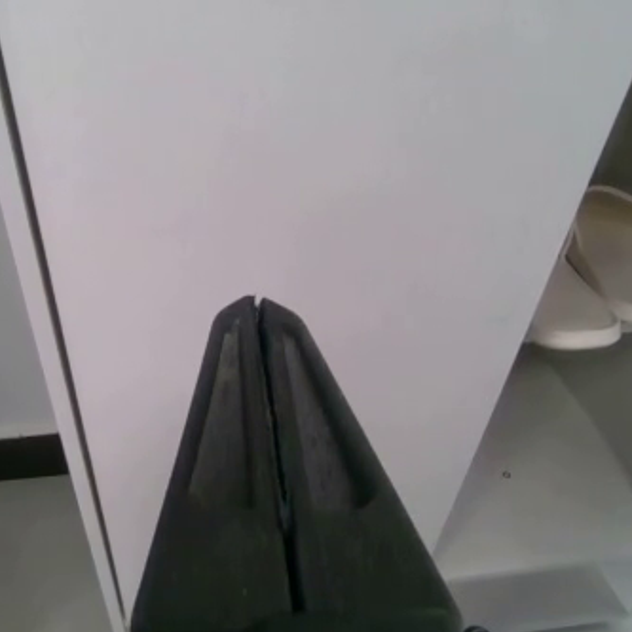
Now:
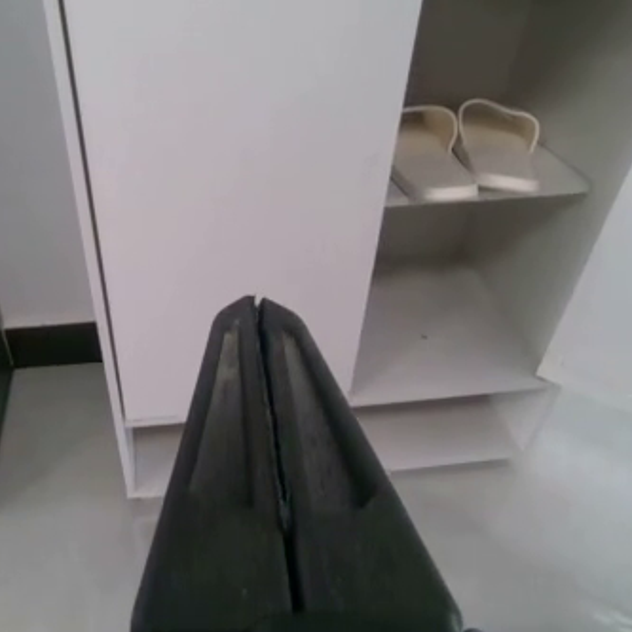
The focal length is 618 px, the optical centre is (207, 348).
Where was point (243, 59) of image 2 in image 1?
[317, 189]
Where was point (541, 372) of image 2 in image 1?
out of view
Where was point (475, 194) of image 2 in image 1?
[617, 338]
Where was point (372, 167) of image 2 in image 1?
[496, 328]
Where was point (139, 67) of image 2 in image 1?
[147, 204]
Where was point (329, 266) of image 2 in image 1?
[415, 445]
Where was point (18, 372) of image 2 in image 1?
out of view
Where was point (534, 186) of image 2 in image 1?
out of view
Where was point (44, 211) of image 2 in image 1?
[16, 310]
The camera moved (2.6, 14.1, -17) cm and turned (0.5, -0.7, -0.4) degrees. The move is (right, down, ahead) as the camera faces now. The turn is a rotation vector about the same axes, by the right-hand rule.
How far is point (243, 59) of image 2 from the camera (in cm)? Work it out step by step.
Match in image 1: (317, 189)
Lens distortion: small
Without the rotation = (317, 189) rotated by (-0.5, 0.7, 0.4) degrees = (326, 195)
Parallax in y = 195 - 59 = 136 px
Pixels from centre = 195 - 348 = -153 px
Depth = (focal length * move down - pixels from centre * move ahead) / parallax = (618 * 14.1 - (-153) * (-17)) / 136 = (8713.8 - 2601) / 136 = 6112.8 / 136 = 44.9 cm
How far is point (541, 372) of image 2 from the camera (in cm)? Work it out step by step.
Match in image 1: out of view, so can't triangulate
Estimated depth ~ 68.3 cm
